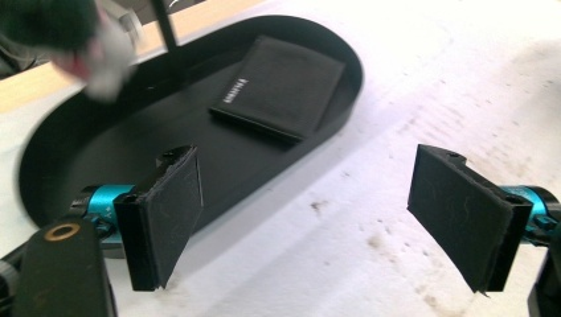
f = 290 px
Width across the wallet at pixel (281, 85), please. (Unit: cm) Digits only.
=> 9.0
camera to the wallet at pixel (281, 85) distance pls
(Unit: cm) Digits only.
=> 27.3
